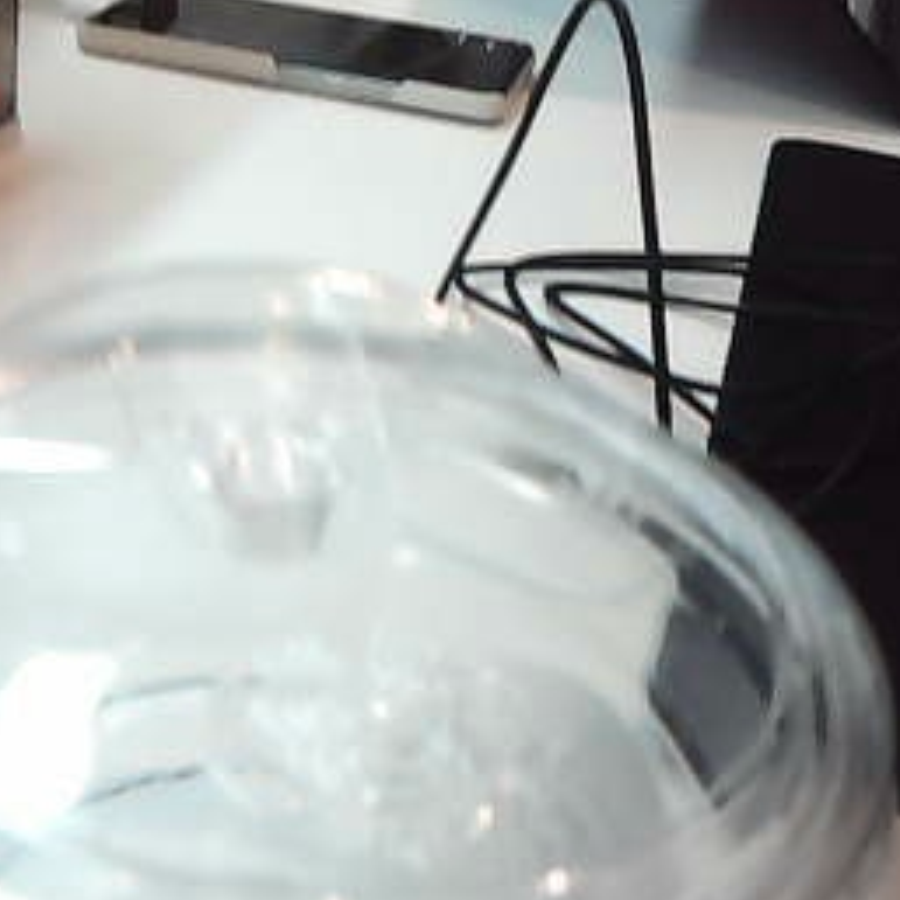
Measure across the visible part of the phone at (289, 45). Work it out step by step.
True size ≈ 16.2 cm
Endpoints: (99, 14), (523, 85)
Size in pixels = √((523 - 99)² + (85 - 14)²) = 430 px
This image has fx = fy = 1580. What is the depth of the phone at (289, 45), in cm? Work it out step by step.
Depth = focal length · true size / size in pixels = 1580 · 16.2 / 430 = 59.5 cm
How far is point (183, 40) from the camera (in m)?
0.585
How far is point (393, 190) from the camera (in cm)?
49.8
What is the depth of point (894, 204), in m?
0.511
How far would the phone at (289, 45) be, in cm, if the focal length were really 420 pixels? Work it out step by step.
Depth = focal length · true size / size in pixels = 420 · 16.2 / 430 = 15.8 cm
